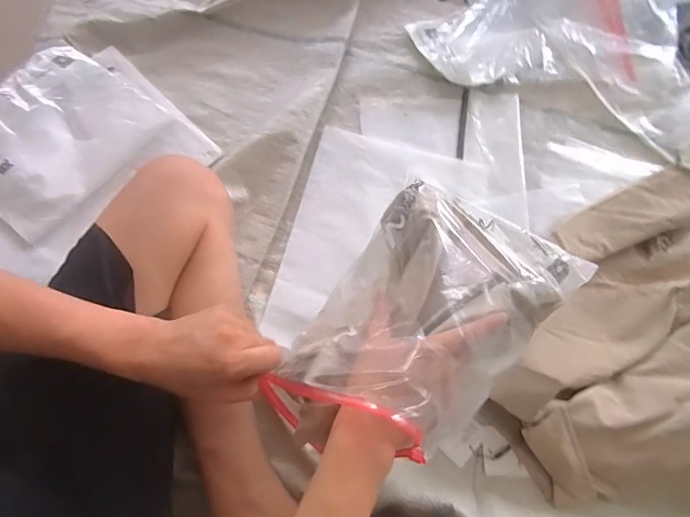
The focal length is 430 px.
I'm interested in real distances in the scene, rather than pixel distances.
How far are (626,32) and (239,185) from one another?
0.780 m

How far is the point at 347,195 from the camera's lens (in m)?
0.712

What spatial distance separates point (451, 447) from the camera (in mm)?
589

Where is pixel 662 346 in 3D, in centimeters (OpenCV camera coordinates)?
(45.5, 12.6, 60.9)

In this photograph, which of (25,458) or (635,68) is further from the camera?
(635,68)

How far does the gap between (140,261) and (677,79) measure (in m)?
0.964

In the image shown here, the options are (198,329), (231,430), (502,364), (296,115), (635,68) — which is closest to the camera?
(198,329)

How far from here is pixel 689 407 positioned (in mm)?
562

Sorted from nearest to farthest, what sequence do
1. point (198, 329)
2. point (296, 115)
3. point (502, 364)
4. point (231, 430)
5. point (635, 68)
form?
point (198, 329), point (502, 364), point (231, 430), point (296, 115), point (635, 68)

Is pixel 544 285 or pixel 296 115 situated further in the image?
pixel 296 115

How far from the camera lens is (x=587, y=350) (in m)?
0.615

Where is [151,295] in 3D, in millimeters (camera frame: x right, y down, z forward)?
(-229, 44, 503)

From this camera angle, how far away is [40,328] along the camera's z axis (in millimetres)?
389

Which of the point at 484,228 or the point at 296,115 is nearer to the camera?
the point at 484,228

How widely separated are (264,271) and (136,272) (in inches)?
7.89

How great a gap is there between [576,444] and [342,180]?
1.679 feet

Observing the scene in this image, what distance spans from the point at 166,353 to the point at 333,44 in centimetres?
61.7

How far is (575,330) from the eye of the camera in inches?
24.74

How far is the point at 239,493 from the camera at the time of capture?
0.519m

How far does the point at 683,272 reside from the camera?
2.115ft

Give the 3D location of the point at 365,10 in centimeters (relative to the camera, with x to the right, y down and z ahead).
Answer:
(4.0, -48.1, 82.3)

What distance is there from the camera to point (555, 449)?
21.85 inches

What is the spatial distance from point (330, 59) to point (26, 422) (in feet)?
2.252
